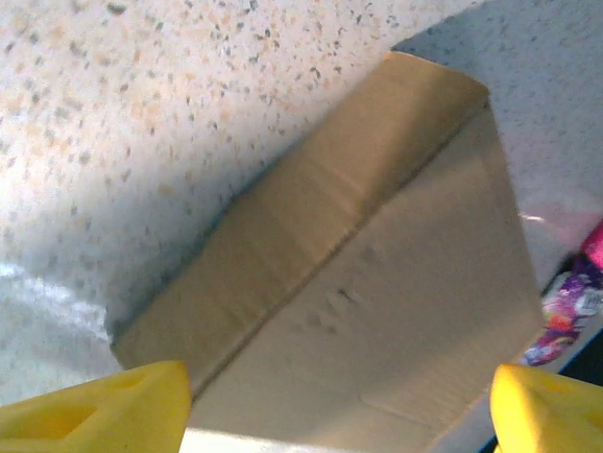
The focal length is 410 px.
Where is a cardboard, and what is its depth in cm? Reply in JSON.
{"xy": [353, 304], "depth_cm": 16.1}
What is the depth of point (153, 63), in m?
0.125
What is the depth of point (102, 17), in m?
0.112
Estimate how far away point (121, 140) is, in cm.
13.2
